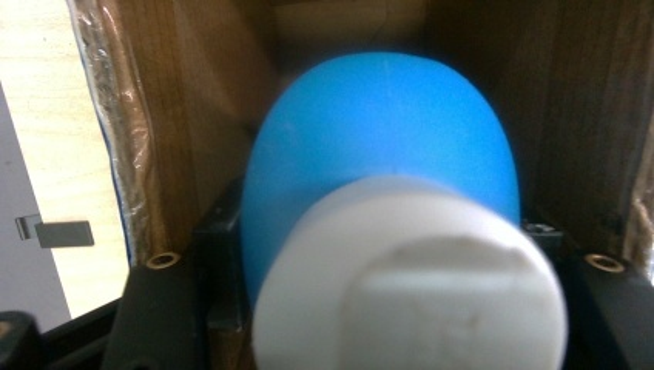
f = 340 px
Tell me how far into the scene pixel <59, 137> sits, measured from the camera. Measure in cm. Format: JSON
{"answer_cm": 23.9}

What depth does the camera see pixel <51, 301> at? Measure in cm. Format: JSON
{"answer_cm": 27.8}

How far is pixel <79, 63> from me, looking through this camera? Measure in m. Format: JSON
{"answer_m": 0.226}

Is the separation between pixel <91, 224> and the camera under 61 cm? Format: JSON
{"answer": true}

